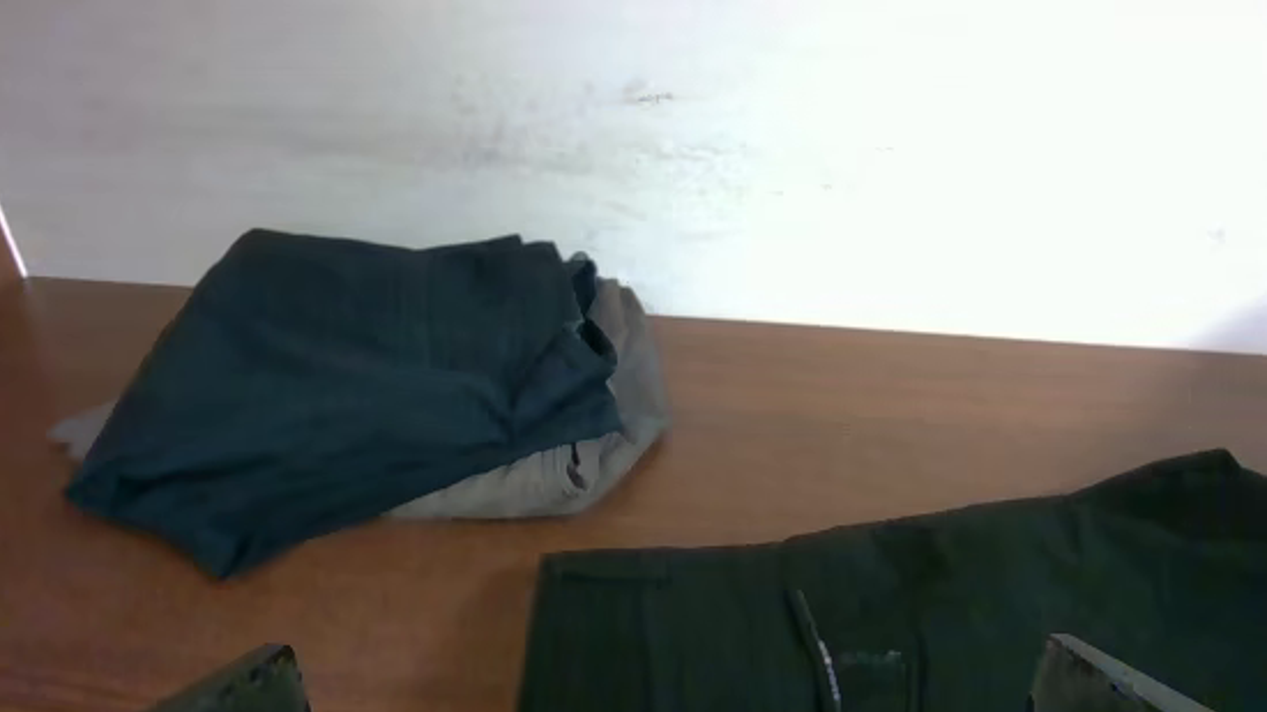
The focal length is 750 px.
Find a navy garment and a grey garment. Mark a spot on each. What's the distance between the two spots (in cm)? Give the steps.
Navy garment: at (367, 369), depth: about 39.8 cm
Grey garment: at (558, 480), depth: about 36.9 cm
Offset across the image: about 12.1 cm
Depth offset = 39.8 - 36.9 = 2.9 cm
Total distance = sqrt(offset across the image^2 + depth offset^2) = sqrt(12.1^2 + 2.9^2) = 12.4 cm
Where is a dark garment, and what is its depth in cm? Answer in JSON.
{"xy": [777, 683], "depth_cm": 30.1}
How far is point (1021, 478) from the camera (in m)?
0.448
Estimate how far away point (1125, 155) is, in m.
0.549
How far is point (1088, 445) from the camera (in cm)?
48.6
